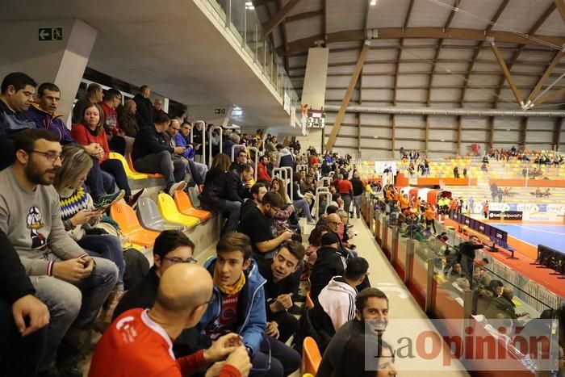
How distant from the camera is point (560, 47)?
73.6 feet

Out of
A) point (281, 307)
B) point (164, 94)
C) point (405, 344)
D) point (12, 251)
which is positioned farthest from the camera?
point (164, 94)

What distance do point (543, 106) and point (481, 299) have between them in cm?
3355

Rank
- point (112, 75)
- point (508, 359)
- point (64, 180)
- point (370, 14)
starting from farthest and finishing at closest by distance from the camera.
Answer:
point (370, 14) → point (112, 75) → point (508, 359) → point (64, 180)

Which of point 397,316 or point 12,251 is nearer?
point 12,251

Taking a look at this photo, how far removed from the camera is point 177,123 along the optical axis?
5523 mm

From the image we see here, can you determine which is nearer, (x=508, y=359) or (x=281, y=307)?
(x=281, y=307)

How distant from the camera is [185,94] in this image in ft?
33.4

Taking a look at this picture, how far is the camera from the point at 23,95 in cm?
251

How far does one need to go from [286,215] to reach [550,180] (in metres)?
23.5

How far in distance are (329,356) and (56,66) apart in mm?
4287

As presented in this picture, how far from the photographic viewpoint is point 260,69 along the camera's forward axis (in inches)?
346

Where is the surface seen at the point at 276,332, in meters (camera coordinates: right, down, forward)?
(-0.04, 0.93, 2.49)

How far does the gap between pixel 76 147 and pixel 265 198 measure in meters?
1.87

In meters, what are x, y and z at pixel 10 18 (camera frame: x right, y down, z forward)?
(-2.96, -1.85, 4.18)

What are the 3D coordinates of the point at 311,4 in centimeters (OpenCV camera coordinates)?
(143, -919, 1919)

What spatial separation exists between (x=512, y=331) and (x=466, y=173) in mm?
23474

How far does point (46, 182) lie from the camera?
172cm

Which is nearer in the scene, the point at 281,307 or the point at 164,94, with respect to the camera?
the point at 281,307

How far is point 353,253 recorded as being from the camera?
196 inches

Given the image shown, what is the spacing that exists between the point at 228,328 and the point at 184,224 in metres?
2.32

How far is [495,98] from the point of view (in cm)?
2994

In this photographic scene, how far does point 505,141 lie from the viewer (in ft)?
103
